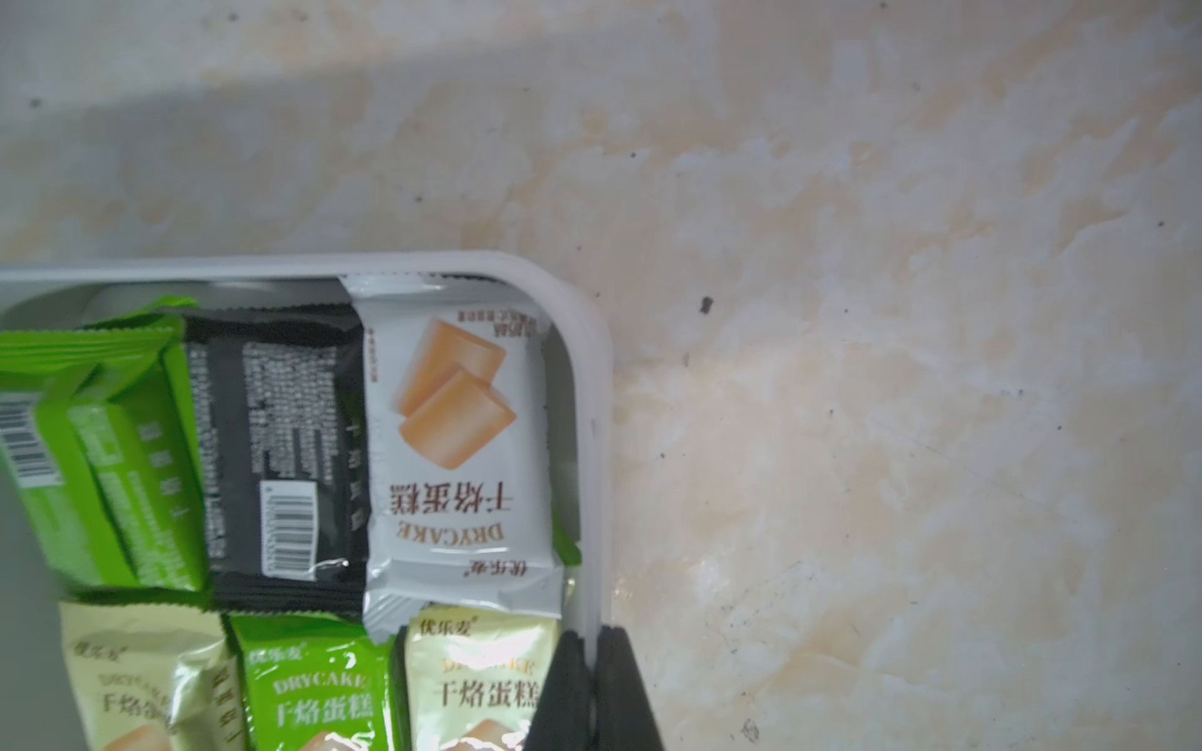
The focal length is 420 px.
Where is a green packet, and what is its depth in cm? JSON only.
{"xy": [323, 679], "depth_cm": 13.0}
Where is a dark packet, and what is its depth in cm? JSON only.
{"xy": [273, 363], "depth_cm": 11.7}
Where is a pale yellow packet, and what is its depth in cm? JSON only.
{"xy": [152, 668], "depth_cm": 12.6}
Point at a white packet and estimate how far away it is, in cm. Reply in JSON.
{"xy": [452, 335], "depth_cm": 11.4}
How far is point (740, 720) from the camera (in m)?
0.18
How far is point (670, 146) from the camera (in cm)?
14.0
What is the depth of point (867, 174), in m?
0.14
